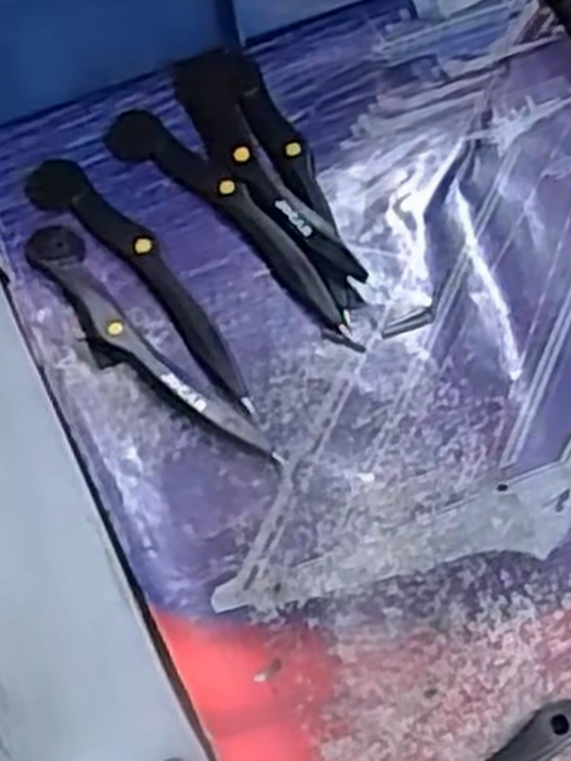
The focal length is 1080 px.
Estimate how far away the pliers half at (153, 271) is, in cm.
35.3
